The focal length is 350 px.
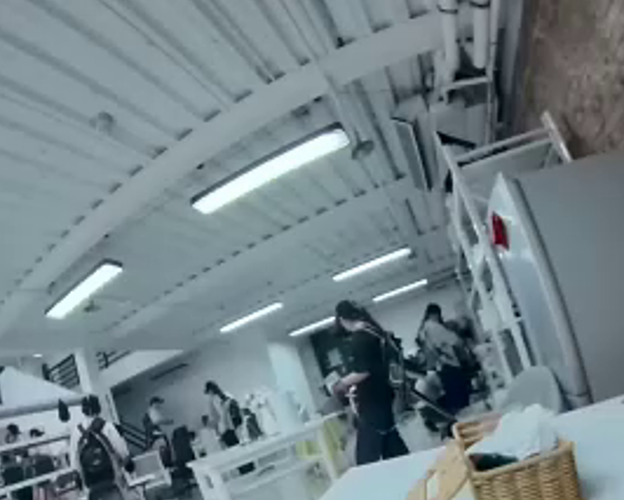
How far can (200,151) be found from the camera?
2636 mm

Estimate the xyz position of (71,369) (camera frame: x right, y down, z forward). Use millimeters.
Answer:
(-3667, 1525, 4748)

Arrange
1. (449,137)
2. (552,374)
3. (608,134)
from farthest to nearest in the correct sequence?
(449,137), (608,134), (552,374)

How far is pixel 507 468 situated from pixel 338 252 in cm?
424.1

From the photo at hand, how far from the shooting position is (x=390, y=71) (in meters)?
2.63

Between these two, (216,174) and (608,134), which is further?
(216,174)

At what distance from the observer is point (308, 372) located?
4723 mm

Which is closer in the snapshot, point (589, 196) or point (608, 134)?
point (589, 196)

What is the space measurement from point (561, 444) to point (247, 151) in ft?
9.99

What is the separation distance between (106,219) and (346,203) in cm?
252.0

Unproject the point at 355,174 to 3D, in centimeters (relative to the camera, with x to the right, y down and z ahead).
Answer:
(44.3, -80.3, 388.2)

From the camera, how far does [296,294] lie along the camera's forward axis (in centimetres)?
464.9

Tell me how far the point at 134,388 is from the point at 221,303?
6.533 feet

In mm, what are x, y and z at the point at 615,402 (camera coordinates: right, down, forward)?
(690, 301, 574)

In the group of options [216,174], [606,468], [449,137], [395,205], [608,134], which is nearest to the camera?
[606,468]

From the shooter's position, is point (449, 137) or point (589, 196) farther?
point (449, 137)

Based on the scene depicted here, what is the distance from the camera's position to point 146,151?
266.4 cm

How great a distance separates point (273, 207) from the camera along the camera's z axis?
4.00 metres

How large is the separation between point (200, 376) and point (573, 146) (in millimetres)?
4753

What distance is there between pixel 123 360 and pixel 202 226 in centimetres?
257.0

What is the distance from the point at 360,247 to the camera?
4.50m

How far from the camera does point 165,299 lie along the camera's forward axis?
4.80 m

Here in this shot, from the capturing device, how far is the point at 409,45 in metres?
2.21
